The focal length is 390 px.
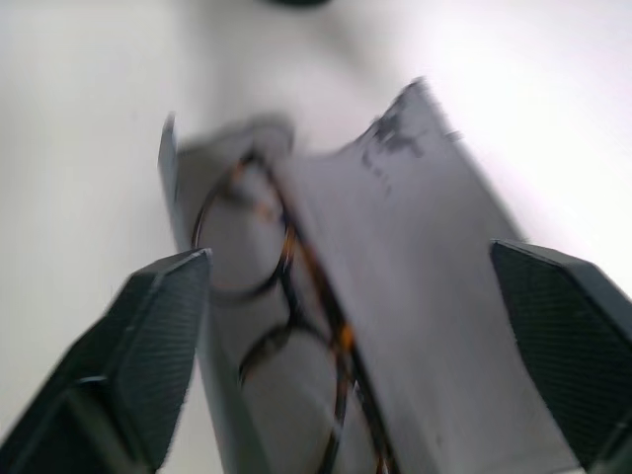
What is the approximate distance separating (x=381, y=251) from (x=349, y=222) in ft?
0.06

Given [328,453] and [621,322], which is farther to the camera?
[328,453]

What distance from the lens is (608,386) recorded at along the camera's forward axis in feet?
0.20

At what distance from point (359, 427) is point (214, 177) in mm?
120

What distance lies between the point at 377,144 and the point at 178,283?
0.476ft

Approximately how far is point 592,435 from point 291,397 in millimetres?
94

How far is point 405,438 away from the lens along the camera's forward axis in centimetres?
13.3

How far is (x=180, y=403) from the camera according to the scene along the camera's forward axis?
0.08 m

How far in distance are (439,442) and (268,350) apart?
0.07 meters

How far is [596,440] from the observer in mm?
64

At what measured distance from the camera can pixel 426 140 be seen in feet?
0.66

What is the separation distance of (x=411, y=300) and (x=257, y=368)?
65mm

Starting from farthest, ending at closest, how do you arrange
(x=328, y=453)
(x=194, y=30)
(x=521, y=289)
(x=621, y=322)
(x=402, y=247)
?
1. (x=194, y=30)
2. (x=402, y=247)
3. (x=328, y=453)
4. (x=521, y=289)
5. (x=621, y=322)

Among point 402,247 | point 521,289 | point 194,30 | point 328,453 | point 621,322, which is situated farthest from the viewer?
point 194,30

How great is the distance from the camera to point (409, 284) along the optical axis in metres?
0.16

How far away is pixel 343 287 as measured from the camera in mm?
160

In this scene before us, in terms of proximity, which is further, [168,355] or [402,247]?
[402,247]

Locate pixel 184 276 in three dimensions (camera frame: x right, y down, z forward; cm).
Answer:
(-2.7, 0.9, 8.2)

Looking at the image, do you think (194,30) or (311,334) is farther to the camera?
(194,30)

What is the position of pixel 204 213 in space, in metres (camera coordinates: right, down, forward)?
(-0.046, -0.009, 0.169)

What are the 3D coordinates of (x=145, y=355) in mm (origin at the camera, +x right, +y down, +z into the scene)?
(-27, 20, 64)

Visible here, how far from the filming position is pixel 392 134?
0.20 metres

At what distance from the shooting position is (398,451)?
131 millimetres
